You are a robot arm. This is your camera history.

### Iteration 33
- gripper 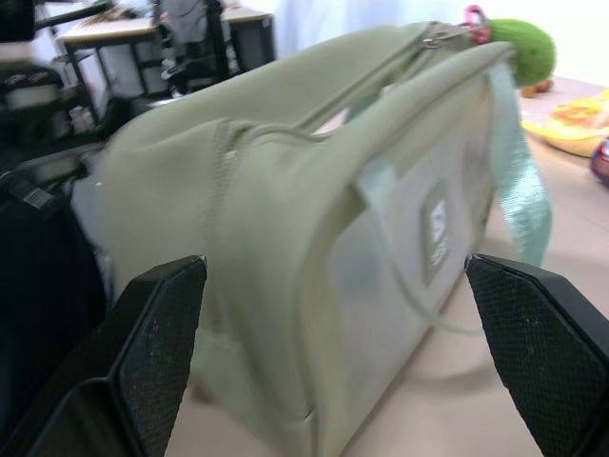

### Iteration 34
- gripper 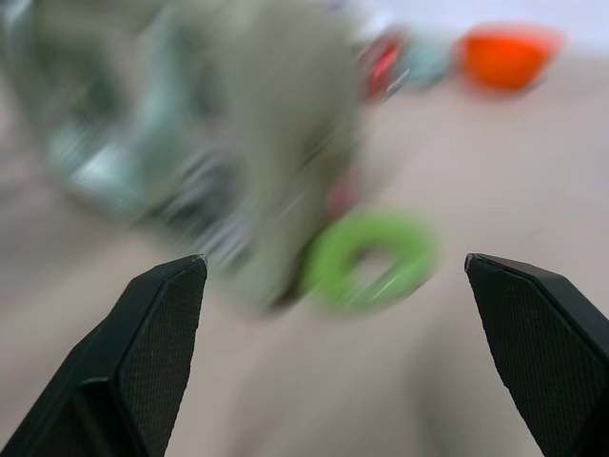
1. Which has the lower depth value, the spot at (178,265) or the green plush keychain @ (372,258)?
the spot at (178,265)
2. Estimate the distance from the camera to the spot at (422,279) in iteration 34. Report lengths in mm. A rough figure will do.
about 220 millimetres
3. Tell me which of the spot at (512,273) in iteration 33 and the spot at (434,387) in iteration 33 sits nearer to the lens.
the spot at (512,273) in iteration 33
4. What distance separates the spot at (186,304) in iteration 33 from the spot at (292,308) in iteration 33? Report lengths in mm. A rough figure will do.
about 31 millimetres
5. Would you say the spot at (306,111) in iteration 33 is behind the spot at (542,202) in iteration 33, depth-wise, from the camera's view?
no
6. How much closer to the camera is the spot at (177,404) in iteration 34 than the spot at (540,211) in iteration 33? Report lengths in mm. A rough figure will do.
112 millimetres
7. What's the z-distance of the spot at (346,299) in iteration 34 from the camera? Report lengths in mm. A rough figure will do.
about 213 millimetres
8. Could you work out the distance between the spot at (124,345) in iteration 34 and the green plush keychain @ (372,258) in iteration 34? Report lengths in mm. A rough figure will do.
about 189 millimetres
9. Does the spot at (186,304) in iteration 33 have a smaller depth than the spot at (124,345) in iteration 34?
no
